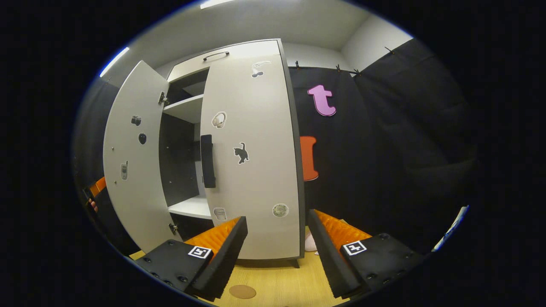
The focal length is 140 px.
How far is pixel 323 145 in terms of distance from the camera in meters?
0.833

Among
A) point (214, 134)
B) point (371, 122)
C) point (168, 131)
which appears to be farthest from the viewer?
point (371, 122)

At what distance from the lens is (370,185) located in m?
0.804

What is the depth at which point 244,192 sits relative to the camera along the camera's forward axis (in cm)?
34.4

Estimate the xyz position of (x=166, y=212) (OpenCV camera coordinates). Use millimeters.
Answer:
(-425, 251, 375)

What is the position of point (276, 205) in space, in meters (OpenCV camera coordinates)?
(0.008, 0.147, 0.345)

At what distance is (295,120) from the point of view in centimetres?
35.0

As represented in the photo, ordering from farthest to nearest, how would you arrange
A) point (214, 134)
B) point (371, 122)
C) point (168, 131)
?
point (371, 122), point (168, 131), point (214, 134)

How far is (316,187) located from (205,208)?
0.671m

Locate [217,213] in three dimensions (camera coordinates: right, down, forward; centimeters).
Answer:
(-16.4, 18.9, 34.3)

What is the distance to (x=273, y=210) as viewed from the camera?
0.345m

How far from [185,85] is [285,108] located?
0.503m

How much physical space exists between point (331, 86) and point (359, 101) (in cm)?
25.9

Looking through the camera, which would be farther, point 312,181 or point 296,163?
point 312,181

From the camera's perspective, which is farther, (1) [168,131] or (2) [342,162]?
(2) [342,162]

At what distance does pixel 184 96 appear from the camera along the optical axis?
508 mm

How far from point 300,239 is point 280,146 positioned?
0.327m

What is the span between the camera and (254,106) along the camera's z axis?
13.62 inches

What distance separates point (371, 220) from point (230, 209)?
107.2 cm

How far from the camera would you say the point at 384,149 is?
0.710m

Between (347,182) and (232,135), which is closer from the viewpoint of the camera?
(232,135)

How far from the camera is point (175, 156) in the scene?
500mm

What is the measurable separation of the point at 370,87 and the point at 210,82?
108.1 cm
